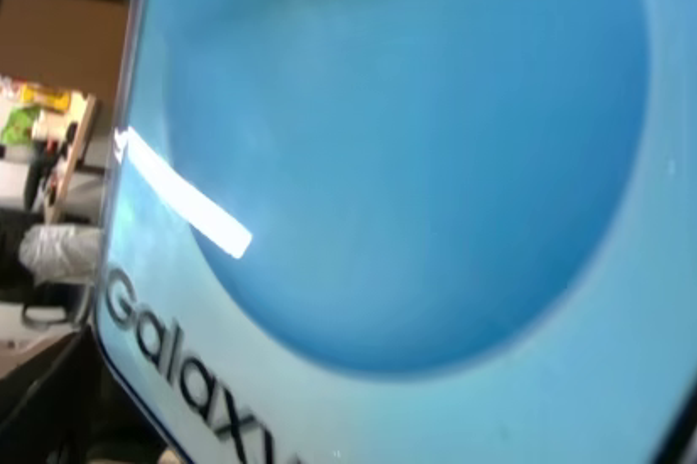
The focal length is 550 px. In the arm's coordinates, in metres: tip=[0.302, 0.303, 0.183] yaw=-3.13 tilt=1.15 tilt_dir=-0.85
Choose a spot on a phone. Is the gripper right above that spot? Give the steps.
Phone: pixel (471, 211)
Where the gripper would land: (290, 359)
Gap right in the picture ≈ 0.057 m
Gap up in the picture ≈ 0.011 m
Picture right, in the arm's axes = (cos(yaw), sin(yaw)) = (cos(-3.13), sin(-3.13)) = (-1.000, -0.012)
Picture up, in the arm's axes = (-sin(yaw), cos(yaw)) = (0.012, -1.000)
Move = gap right × picture right + gap up × picture up = 0.057 × (-1.000, -0.012) + 0.011 × (0.012, -1.000) = (-0.057, -0.012) m
Target = tip + move = (0.302, 0.303) + (-0.057, -0.012) = (0.245, 0.291) m
Length of the move = √((-0.057)² + (-0.012)²) = 0.058 m
Lined up (within 0.02 m)? 0.058 ≥ 0.02, so no
